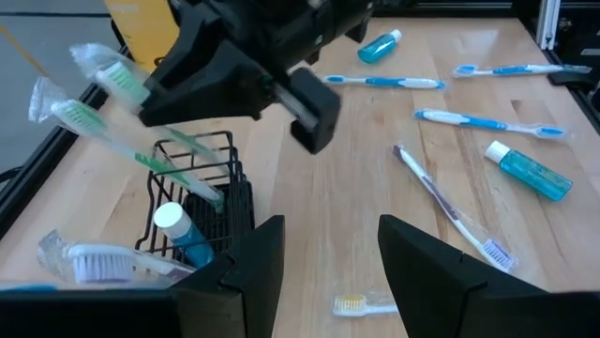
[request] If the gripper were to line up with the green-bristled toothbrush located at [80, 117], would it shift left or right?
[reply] left
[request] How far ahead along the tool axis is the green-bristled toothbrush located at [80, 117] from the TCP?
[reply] 0.098 metres
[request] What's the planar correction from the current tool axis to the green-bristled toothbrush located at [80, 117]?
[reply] 0.155 metres to the left; 0.022 metres up
